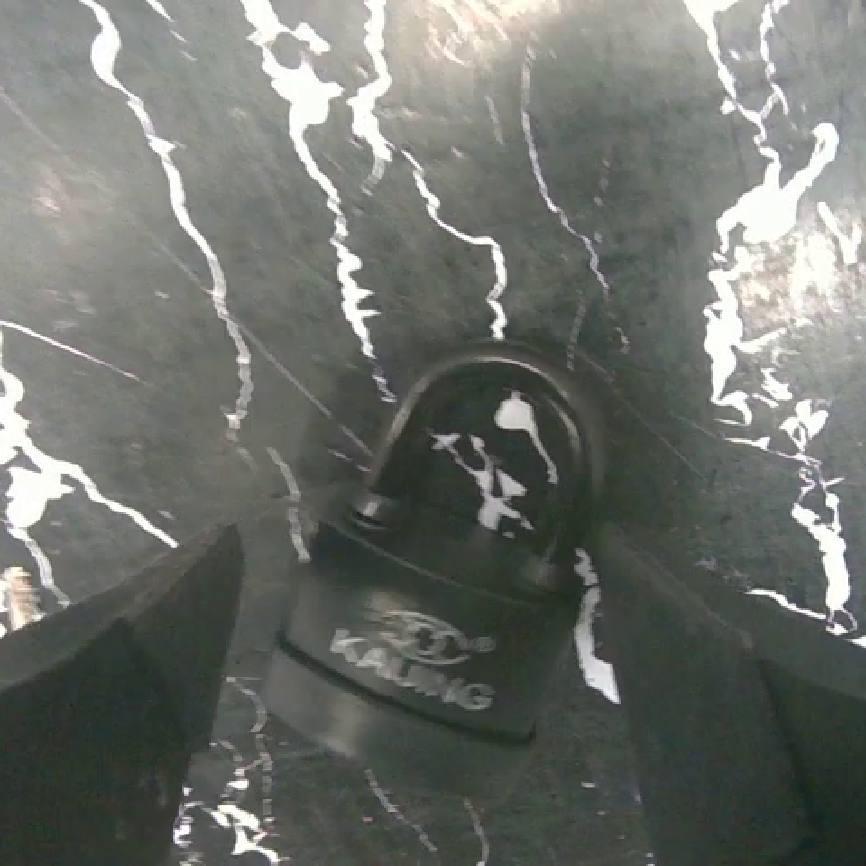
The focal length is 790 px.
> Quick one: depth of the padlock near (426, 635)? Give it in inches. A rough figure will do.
6in
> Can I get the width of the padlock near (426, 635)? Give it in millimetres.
52mm
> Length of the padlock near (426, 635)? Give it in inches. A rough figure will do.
3in
